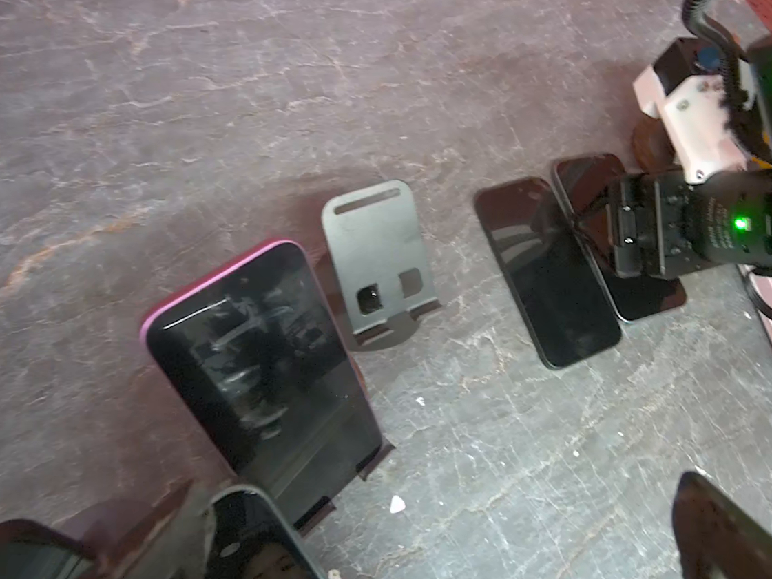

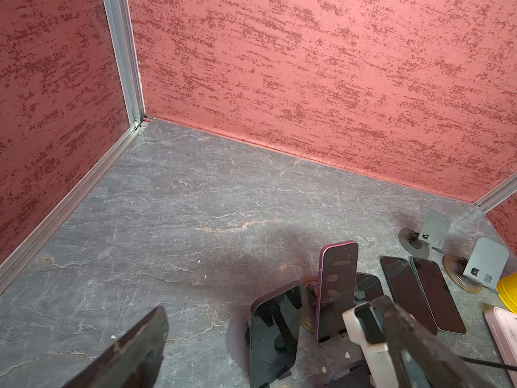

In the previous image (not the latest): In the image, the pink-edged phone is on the left.
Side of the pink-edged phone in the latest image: right.
